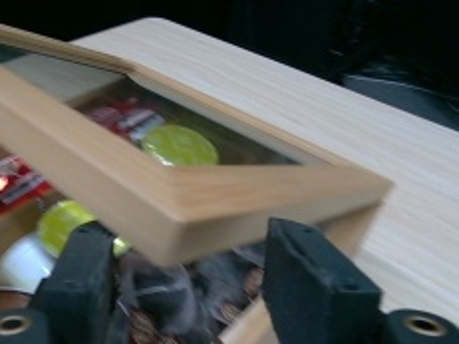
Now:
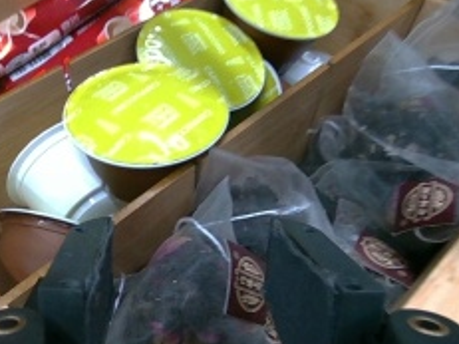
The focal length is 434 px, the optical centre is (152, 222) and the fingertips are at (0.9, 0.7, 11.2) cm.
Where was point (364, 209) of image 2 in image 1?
[228, 286]
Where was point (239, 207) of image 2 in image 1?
[143, 286]
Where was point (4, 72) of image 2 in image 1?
[1, 199]
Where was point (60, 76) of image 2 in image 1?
[36, 203]
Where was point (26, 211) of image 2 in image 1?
[10, 289]
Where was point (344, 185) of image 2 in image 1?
[217, 271]
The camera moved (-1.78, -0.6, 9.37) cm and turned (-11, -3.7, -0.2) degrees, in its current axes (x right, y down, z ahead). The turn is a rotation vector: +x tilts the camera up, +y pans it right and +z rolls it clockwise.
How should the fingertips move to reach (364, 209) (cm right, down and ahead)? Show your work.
Same point in image 1: (228, 286)
Lens distortion: small
With the camera's turn undone = (228, 286) rotated by (11, 3.7, 0.2) degrees = (256, 203)
Disparity in x = 256 − 364 = -108 px
Pixels from centre = 256 − 152 = 104 px
Depth = (focal length × move right − pixels from centre × move ahead) / disparity = (434 × (-1.78) − 104 × 9.37) / (-108) = (-772.52 − 974.48) / (-108) = -1747 / (-108) = 16.2 cm
Right of the camera = (x − centre x) × depth / focal length = (364 − 152) × 16.2 / 434 = 7.9 cm
Down from the camera = (y − centre y) × depth / focal length = (209 − 222) × 16.2 / 434 = -0.5 cm
Offset = (right, down, depth) − fingertips = (7.9, -0.5, 16.2) − (0.9, 0.7, 11.2) = (7.0, -1.2, 5.0) cm
Between the fingers? no
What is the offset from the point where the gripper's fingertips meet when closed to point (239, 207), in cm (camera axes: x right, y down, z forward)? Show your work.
Same point in image 1: (143, 286)
Lens distortion: small
With the camera's turn undone = (143, 286) rotated by (11, 3.7, 0.2) degrees = (171, 202)
Disparity in x = 171 − 239 = -68 px
Pixels from centre = 171 − 152 = 19 px
Depth = (focal length × move right − pixels from centre × move ahead) / disparity = (434 × (-1.78) − 19 × 9.37) / (-68) = (-772.52 − 178.03) / (-68) = -950.55 / (-68) = 14.0 cm
Right of the camera = (x − centre x) × depth / focal length = (239 − 152) × 14.0 / 434 = 2.8 cm
Down from the camera = (y − centre y) × depth / focal length = (207 − 222) × 14.0 / 434 = -0.5 cm
Offset = (right, down, depth) − fingertips = (2.8, -0.5, 14.0) − (0.9, 0.7, 11.2) = (1.9, -1.2, 2.8) cm
Between the fingers? no
